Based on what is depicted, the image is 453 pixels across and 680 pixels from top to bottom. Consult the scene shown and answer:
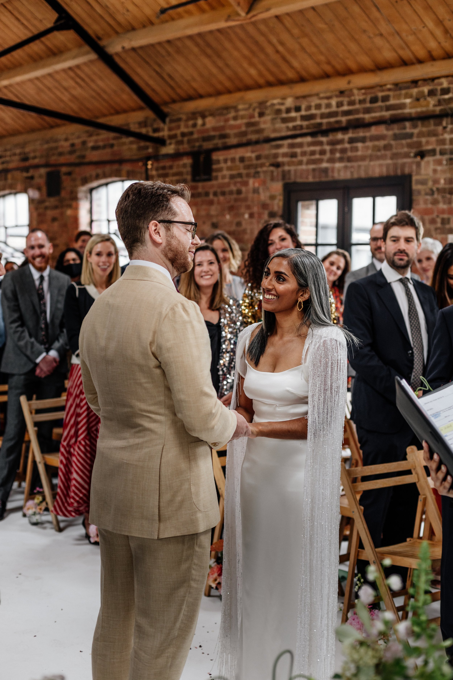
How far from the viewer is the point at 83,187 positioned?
10133 mm

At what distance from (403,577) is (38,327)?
304 centimetres

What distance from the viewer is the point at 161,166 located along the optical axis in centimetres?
921

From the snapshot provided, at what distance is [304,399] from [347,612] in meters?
1.35

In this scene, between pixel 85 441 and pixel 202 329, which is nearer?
pixel 202 329

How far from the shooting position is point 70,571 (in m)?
3.68

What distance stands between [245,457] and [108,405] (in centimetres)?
73

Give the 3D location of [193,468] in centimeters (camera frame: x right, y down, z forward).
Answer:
(-9, 36, 181)

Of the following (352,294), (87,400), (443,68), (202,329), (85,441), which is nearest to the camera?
(202,329)

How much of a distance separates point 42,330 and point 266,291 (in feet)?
9.61

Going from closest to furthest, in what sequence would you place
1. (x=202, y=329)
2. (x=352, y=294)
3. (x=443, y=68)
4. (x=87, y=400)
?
(x=202, y=329), (x=87, y=400), (x=352, y=294), (x=443, y=68)

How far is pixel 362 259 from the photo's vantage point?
7629mm

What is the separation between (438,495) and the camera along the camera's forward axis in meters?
3.61

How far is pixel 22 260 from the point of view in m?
7.18

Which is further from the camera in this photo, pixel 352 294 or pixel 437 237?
pixel 437 237

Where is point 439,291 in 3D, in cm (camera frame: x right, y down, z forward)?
(115, -26, 347)

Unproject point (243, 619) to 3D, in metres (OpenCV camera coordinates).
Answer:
(0.06, 1.00, 2.31)

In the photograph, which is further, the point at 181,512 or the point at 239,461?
the point at 239,461

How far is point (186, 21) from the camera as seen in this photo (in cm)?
725

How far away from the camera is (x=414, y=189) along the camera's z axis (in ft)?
23.2

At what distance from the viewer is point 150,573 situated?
182cm

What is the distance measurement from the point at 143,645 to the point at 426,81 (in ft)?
21.8

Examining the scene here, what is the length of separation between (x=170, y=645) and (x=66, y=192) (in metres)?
9.43
